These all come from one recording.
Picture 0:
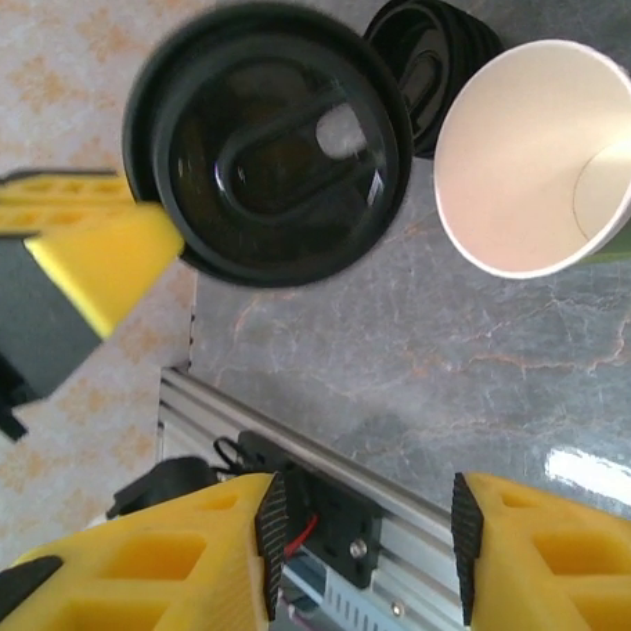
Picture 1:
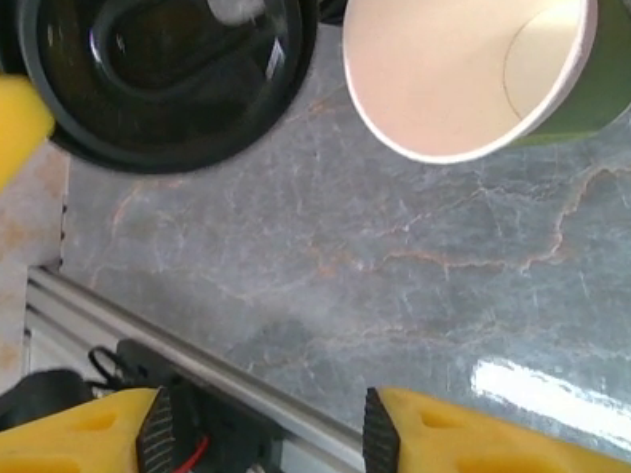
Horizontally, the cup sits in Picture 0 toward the right.
